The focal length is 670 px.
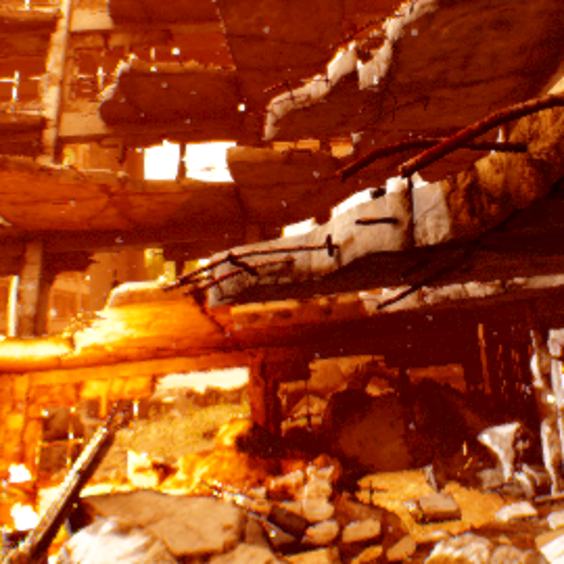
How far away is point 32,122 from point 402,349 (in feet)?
34.7

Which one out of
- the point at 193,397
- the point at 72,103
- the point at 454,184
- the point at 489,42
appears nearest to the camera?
the point at 454,184

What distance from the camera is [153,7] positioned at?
17632mm

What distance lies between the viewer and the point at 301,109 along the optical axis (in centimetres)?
967

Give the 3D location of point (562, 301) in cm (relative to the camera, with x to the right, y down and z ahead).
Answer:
(380, 27, 865)

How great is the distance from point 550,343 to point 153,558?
6915 mm

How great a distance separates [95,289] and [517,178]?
28.3m

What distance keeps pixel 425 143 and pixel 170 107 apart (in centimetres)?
1543

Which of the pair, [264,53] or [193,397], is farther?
[193,397]

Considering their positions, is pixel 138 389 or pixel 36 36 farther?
pixel 36 36

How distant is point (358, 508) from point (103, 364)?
295 inches

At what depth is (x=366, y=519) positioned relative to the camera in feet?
32.7

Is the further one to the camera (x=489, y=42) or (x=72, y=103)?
(x=72, y=103)

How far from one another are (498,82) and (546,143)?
723cm

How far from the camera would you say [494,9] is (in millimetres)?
6401

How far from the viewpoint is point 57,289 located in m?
52.7

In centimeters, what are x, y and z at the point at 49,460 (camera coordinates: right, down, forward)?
(-521, 396, 1782)

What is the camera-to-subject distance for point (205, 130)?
1741 centimetres

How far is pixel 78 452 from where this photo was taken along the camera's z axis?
18.7 meters

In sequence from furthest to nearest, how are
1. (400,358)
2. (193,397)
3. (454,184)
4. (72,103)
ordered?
(193,397)
(72,103)
(400,358)
(454,184)

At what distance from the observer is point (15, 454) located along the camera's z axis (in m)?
15.7

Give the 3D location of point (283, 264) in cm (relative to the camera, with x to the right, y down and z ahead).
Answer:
(3, -14, 448)

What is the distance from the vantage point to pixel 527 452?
419 inches
